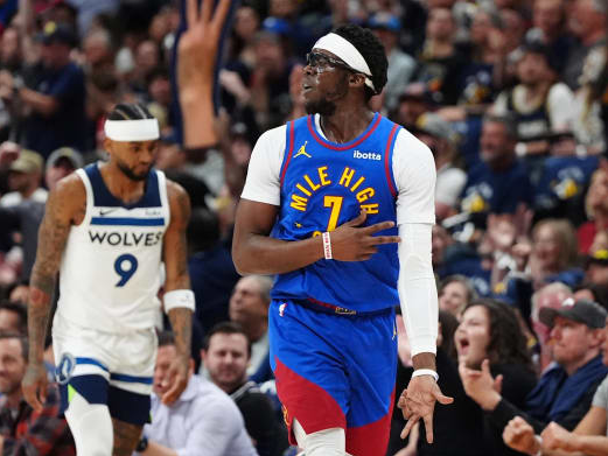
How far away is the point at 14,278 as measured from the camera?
2374 cm

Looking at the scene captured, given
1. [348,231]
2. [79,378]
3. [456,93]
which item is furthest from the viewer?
[456,93]

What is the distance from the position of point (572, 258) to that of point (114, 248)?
7.35 m

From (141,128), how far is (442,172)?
36.8 feet

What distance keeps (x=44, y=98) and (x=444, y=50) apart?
439 centimetres

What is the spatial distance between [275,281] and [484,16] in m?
18.9

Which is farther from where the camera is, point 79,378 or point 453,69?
point 453,69

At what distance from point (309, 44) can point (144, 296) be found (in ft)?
59.0

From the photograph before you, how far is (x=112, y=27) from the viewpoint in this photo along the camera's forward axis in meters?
35.5

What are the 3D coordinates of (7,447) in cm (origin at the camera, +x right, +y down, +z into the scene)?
(-167, 124, 1554)

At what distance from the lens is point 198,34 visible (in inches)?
1027

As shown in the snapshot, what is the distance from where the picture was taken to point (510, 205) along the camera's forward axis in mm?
23508

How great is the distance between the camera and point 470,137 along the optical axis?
1062 inches

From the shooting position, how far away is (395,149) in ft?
34.7

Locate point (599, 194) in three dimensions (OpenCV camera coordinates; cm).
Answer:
(229, -26, 2130)

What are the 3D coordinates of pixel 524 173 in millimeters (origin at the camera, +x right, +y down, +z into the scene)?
(1903, -473, 23678)

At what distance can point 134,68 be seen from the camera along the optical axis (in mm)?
33846

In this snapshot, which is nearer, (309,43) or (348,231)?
(348,231)

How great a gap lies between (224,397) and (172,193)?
2315 mm

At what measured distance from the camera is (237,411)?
1623cm

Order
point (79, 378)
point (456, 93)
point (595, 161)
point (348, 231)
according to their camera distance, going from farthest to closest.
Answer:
1. point (456, 93)
2. point (595, 161)
3. point (79, 378)
4. point (348, 231)

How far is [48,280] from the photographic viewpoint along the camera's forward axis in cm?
1379

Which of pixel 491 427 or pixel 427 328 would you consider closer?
pixel 427 328
